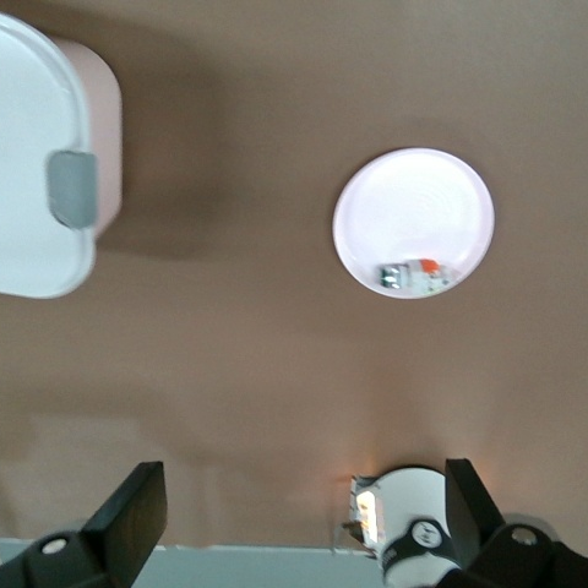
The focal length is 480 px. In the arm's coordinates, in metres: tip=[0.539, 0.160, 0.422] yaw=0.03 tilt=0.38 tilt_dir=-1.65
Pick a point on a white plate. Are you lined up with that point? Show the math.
White plate: pixel (417, 202)
Spot straight below the gripper: (339, 169)
Gap right in the image ≈ 0.090 m
Gap up in the image ≈ -0.038 m
Image right, in the arm's axes = (cos(yaw), sin(yaw)) = (cos(0.03), sin(0.03)) = (1.000, 0.030)
Image up, in the arm's axes = (-sin(yaw), cos(yaw)) = (-0.030, 1.000)
Move = gap right * image right + gap up * image up = 0.090 * (1.000, 0.030) + (-0.038) * (-0.030, 1.000) = (0.091, -0.035) m
New position = tip + move = (0.539, 0.160) + (0.091, -0.035) = (0.630, 0.125) m
Length of the move = sqrt(0.091^2 + (-0.035)^2) = 0.097 m
Lined up (within 0.02 m)? 0.097 >= 0.02, so no
